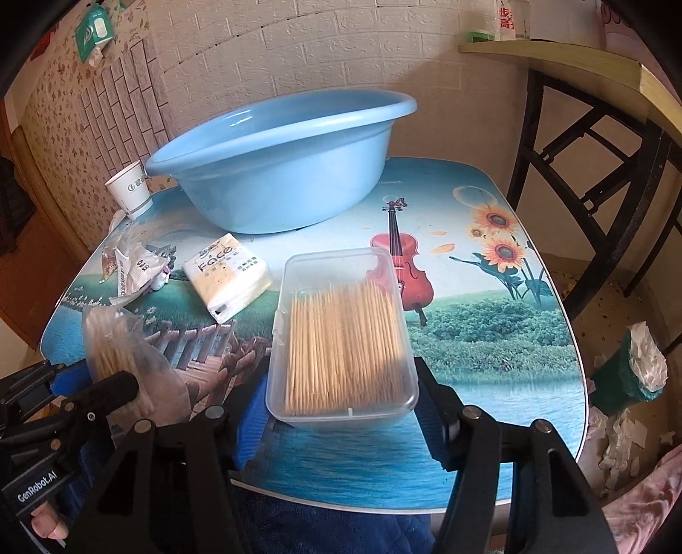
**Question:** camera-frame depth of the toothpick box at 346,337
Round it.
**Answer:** Around 12 centimeters.

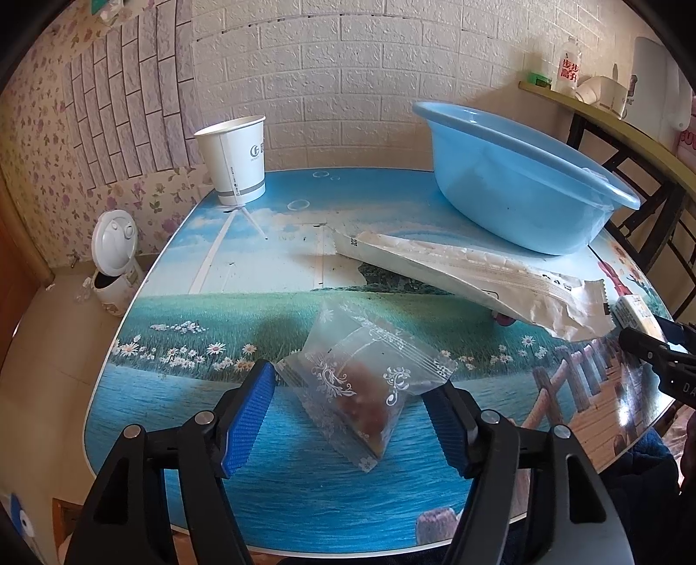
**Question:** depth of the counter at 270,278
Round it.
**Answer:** Around 17 centimeters.

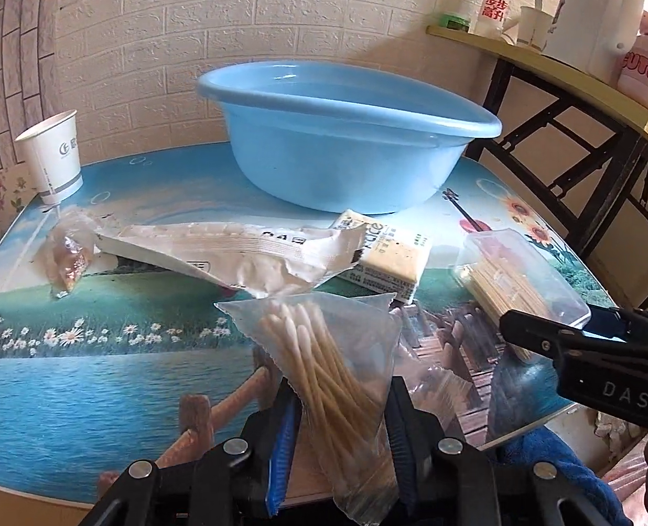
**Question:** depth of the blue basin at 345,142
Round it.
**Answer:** Around 18 centimeters.

